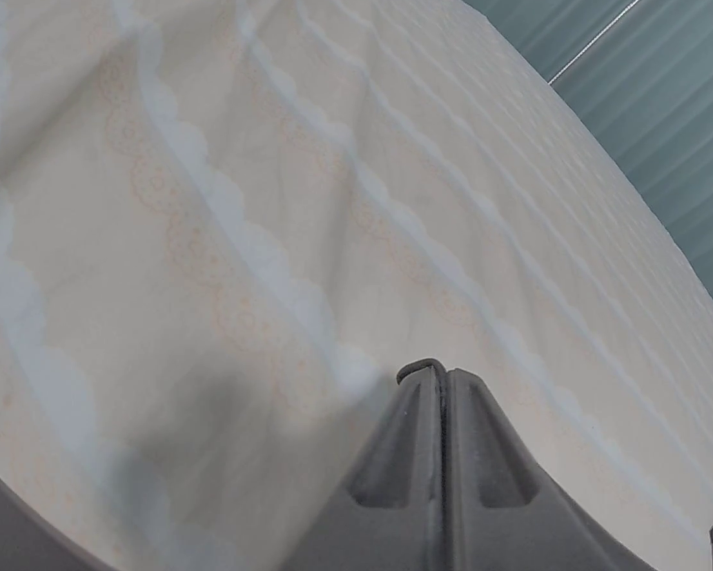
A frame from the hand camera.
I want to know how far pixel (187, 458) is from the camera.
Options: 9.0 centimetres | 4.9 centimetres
9.0 centimetres
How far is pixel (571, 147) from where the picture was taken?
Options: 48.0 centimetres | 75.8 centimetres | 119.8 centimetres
48.0 centimetres
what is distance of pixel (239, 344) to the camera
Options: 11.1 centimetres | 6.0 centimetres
11.1 centimetres
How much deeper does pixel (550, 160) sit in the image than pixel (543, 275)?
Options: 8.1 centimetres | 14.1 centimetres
14.1 centimetres
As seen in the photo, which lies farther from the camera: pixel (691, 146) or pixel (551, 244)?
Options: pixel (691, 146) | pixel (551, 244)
pixel (691, 146)
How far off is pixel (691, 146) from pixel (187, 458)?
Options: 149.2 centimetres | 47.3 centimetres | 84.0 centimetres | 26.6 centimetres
149.2 centimetres
